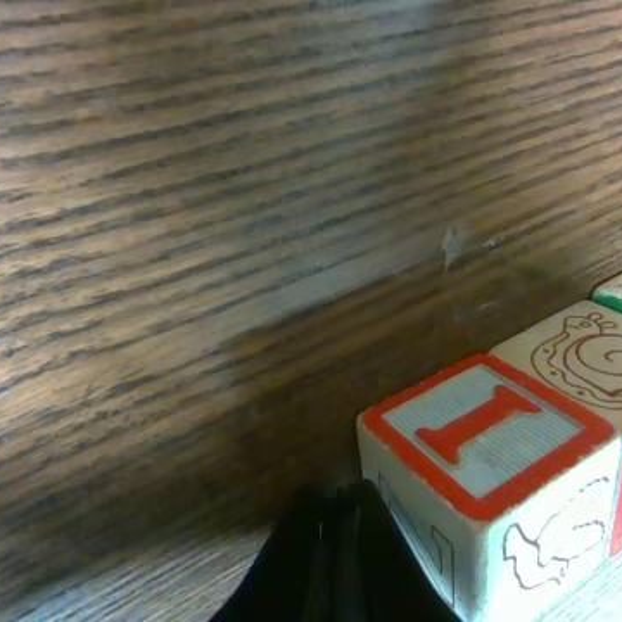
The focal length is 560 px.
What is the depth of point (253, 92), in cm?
6.6
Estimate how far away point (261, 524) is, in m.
0.093
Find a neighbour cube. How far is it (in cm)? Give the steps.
Location: (488, 455)
Edge pixels: (440, 373), (572, 584)
Apparent size = sqrt((572 - 440)^2 + (584 - 373)^2) = 249 px
Actual size ≈ 4.0 cm
Distance = focal length * actual size / apparent size = 560 * 4.0 / 249 = 9.0 cm
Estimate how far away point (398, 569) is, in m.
0.064
